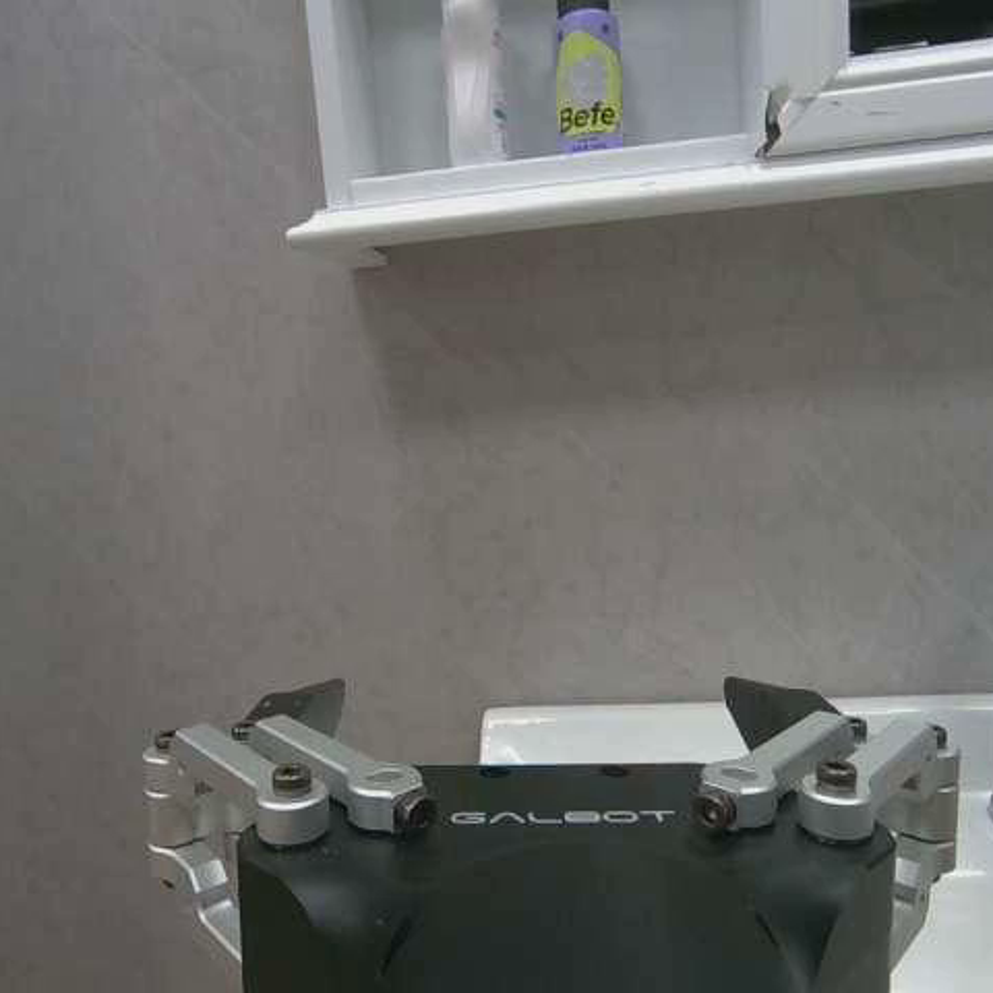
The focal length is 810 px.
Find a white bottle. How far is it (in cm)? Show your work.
Position in the image: (474, 50)
Endpoints: (445, 83), (500, 80)
Apparent span = √((500 − 445)² + (83 − 80)²) = 55 px
Actual span ≈ 3.7 cm
Distance = focal length × actual span ÷ apparent span = 810 × 3.7 ÷ 55 = 54.5 cm
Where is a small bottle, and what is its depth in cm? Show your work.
Position in the image: (588, 71)
Endpoints: (557, 76), (621, 76)
Apparent span = 621 − 557 = 64 px
Actual span ≈ 4.2 cm
Distance = focal length × actual span ÷ apparent span = 810 × 4.2 ÷ 64 = 53.2 cm
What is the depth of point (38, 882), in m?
0.776
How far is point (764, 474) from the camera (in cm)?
61.7
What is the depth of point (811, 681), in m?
0.642
